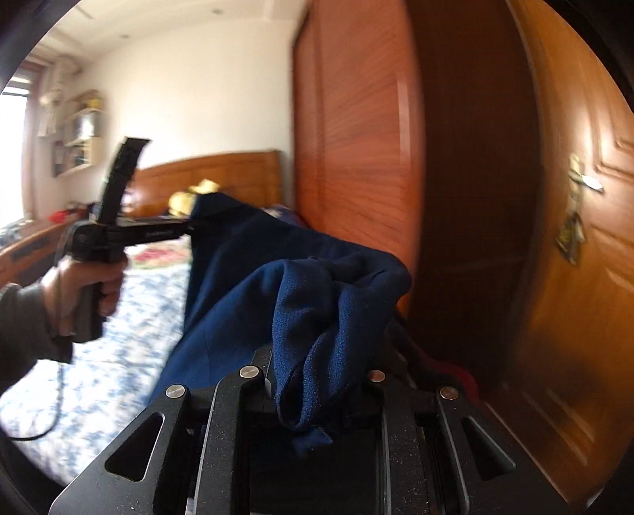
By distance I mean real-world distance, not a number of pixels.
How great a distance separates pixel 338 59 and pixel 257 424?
1002 mm

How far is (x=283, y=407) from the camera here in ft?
0.23

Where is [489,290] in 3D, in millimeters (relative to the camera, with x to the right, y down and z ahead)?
(531, 82, 574)

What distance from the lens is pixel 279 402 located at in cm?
7.1

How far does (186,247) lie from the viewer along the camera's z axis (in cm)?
120.4

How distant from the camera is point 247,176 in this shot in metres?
1.95

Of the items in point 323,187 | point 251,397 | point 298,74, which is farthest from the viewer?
point 298,74

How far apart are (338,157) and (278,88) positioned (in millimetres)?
1582

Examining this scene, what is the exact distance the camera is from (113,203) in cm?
16.9

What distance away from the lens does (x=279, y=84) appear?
1.78 metres

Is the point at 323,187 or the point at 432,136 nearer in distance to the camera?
the point at 432,136

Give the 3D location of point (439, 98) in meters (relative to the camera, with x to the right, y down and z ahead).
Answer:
(0.255, -0.324, 0.348)

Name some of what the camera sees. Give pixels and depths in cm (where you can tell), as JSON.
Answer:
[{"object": "lever handle", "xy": [587, 180]}, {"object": "reddish louvred wardrobe", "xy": [357, 151], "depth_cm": 67.2}, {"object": "wooden door", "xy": [587, 246]}]

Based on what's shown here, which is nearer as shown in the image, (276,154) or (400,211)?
(400,211)

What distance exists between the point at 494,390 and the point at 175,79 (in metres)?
3.15

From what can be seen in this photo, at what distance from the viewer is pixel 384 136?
19.83 inches

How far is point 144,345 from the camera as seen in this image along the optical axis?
454mm

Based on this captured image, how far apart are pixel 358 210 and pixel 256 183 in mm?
1491
